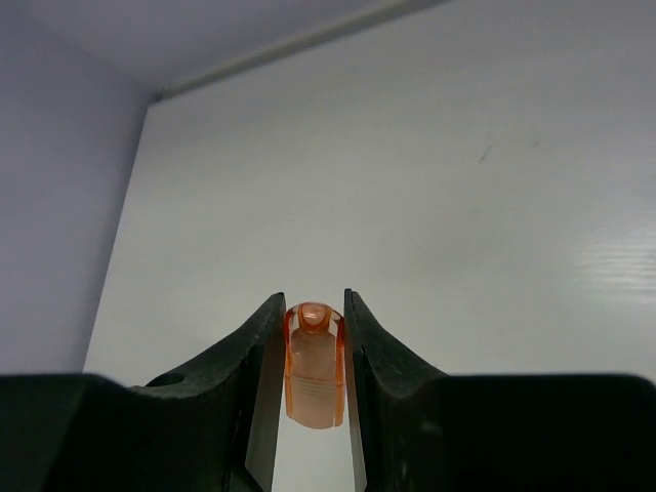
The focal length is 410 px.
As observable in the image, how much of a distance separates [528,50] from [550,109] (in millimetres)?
66

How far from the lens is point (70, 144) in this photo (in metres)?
0.677

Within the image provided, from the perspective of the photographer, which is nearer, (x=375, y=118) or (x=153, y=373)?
(x=375, y=118)

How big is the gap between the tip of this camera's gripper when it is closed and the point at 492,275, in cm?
23.4

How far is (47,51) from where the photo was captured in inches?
25.45

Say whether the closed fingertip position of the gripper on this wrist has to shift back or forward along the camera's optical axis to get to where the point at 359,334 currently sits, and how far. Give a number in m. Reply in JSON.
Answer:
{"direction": "back", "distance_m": 0.049}

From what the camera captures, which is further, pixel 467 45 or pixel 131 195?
pixel 131 195

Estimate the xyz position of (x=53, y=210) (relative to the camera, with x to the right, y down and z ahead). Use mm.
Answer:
(-456, -63, 661)

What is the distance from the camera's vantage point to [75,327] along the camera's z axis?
69.3 centimetres

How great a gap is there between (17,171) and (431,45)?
0.629m

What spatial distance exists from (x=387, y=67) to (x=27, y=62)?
57.1 centimetres

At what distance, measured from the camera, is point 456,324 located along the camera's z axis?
34.4 cm

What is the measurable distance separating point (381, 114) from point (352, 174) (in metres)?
0.073

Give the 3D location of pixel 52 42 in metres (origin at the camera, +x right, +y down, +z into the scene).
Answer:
(-0.451, -0.336, 0.651)

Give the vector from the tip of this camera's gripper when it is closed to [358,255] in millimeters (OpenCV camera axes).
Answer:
(34, -12, 268)

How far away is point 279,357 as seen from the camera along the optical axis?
120mm

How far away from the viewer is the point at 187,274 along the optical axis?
22.74 inches

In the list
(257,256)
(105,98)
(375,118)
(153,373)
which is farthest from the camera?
(105,98)

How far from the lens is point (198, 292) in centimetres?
55.3

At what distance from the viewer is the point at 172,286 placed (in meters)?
0.590

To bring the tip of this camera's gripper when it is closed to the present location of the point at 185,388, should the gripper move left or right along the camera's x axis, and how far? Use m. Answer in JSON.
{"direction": "left", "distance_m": 0.018}

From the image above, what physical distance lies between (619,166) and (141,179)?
69.6cm

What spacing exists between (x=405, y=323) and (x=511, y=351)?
93 millimetres

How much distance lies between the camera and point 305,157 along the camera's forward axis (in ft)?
1.622

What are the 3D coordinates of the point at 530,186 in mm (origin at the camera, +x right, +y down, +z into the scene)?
(166, -52, 335)

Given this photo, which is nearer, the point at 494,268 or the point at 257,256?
the point at 494,268

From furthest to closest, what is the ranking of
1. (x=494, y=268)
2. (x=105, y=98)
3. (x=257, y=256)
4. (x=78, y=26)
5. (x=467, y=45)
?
1. (x=105, y=98)
2. (x=78, y=26)
3. (x=257, y=256)
4. (x=467, y=45)
5. (x=494, y=268)
